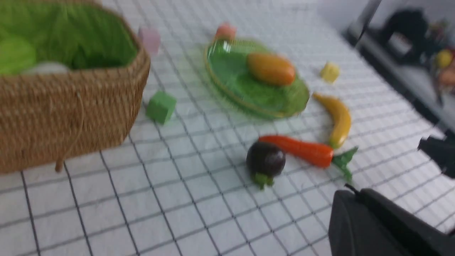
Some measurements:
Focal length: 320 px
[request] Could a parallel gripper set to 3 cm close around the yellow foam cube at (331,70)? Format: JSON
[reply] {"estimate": false}
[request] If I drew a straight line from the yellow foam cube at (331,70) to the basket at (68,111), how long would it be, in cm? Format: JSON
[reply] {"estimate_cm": 68}
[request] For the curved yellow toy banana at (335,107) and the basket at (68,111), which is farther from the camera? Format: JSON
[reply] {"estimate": "curved yellow toy banana"}
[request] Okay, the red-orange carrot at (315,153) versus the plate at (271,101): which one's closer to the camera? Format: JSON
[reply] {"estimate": "red-orange carrot"}
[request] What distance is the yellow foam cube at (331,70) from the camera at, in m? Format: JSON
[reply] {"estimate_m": 0.85}
